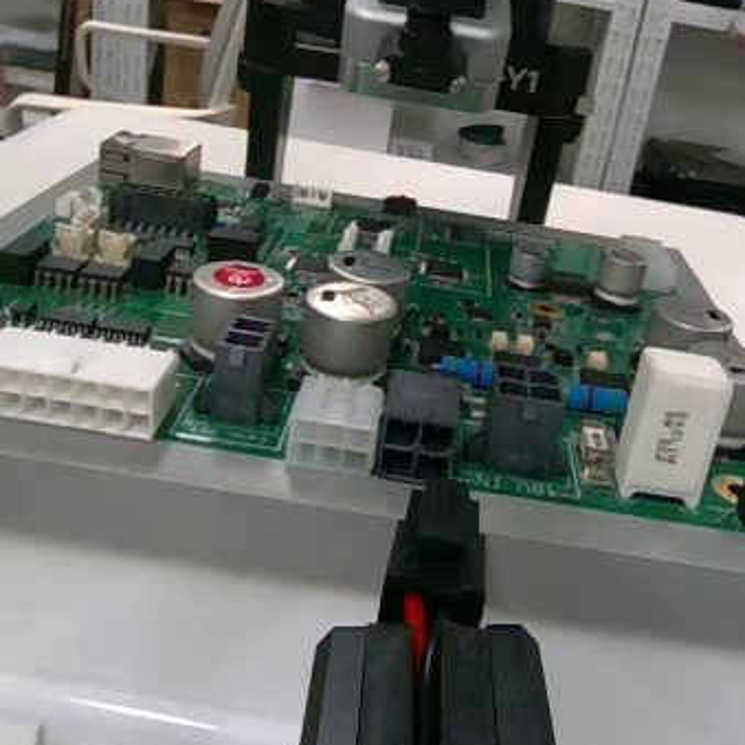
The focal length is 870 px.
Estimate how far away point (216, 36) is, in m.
1.25
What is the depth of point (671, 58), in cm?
287.4
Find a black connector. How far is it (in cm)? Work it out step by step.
Pixel: (440, 543)
Edge pixels: (391, 550), (484, 553)
Span in pixels = sqrt((484 - 391)**2 + (553 - 550)**2) = 93 px
Physical span ~ 1.3 cm
Distance from the camera = focal length * physical span / span in pixels = 870 * 1.3 / 93 = 12.2 cm
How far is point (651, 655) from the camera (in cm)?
14.3
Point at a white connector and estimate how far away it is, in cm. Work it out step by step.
Pixel: (16, 372)
Edge pixels: (61, 424), (74, 339)
Span in pixels = sqrt((74 - 61)**2 + (424 - 339)**2) = 86 px
Physical span ~ 1.5 cm
Distance from the camera = focal length * physical span / span in pixels = 870 * 1.5 / 86 = 15.2 cm
